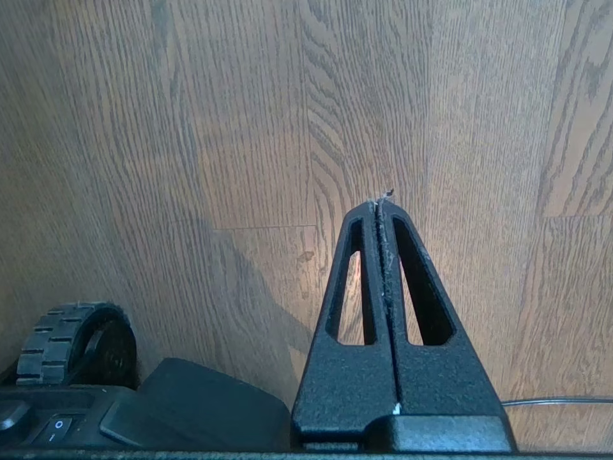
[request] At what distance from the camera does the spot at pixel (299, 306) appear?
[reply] 52.4 centimeters
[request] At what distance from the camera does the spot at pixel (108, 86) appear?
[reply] 43.9 centimeters
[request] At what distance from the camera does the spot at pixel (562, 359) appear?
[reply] 51.2 centimeters
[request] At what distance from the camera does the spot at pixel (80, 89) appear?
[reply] 44.4 centimeters
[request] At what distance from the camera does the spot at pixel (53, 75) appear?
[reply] 44.1 centimeters
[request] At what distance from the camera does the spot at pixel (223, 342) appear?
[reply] 55.9 centimeters
